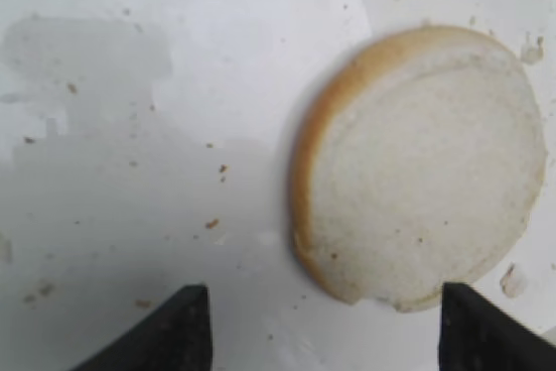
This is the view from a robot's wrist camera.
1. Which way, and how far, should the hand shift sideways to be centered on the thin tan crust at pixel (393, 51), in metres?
Right by 0.020 metres.
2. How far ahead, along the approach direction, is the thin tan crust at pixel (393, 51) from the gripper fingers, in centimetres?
4.9 centimetres.
